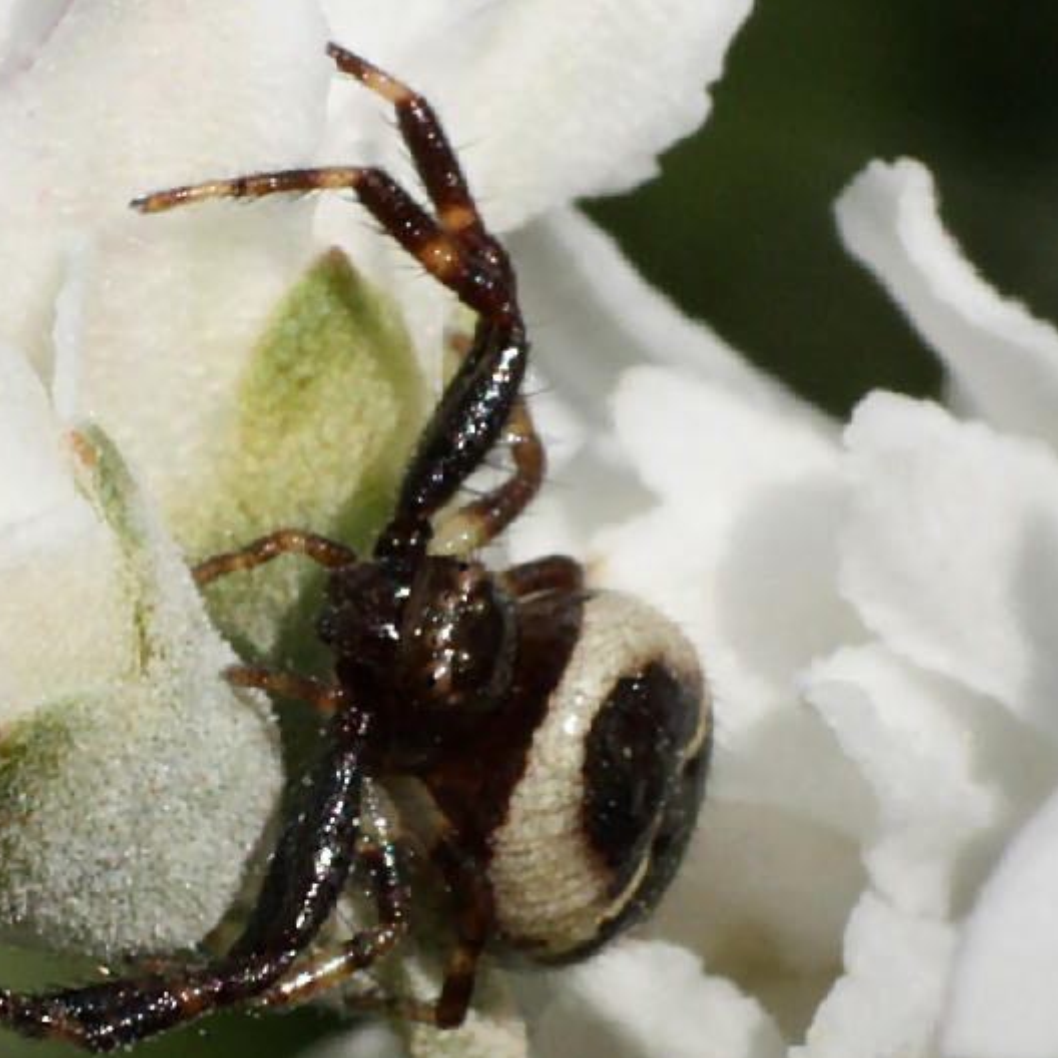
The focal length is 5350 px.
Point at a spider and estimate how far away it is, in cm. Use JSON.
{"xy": [429, 694], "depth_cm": 8.8}
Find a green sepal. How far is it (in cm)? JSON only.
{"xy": [307, 447], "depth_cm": 8.1}
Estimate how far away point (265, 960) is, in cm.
8.4
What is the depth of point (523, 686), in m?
0.090
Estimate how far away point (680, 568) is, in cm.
8.9
